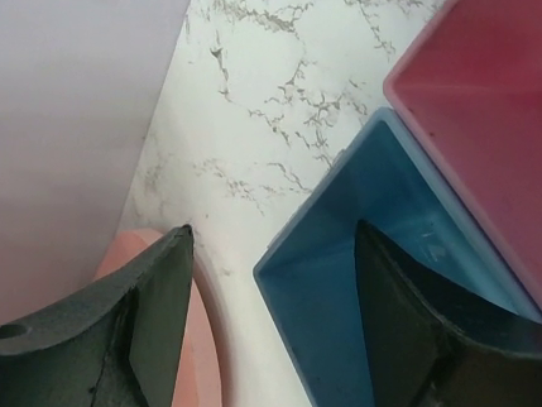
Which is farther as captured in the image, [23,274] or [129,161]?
[23,274]

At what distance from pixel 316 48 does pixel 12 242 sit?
33.0 cm

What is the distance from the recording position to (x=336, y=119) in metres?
0.22

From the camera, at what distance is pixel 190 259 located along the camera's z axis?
0.470 feet

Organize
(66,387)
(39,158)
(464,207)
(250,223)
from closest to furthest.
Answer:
(66,387) → (464,207) → (250,223) → (39,158)

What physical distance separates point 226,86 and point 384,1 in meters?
0.12

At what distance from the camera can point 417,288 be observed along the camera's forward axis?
9.4 cm

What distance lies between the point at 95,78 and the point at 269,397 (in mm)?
230

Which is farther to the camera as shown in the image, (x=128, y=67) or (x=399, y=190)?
(x=128, y=67)

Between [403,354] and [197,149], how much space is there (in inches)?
9.88

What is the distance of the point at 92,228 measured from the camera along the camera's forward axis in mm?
457

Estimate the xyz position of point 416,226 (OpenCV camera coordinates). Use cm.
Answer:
(5.1, 0.8, 17.4)

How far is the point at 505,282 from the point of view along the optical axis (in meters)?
0.09

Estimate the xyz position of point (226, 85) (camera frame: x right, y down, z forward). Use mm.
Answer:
(-26, -69, 287)

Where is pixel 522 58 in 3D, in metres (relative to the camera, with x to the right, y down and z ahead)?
(0.062, -0.036, 0.119)

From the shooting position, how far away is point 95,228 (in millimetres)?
459

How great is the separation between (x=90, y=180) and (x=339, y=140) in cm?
25.9

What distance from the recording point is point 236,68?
27.7 centimetres

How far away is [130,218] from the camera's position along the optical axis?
1.444 feet

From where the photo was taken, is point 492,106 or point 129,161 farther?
point 129,161

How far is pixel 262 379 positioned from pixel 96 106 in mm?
215

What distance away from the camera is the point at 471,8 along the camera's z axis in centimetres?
9.8

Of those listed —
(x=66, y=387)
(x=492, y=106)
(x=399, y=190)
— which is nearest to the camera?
(x=66, y=387)
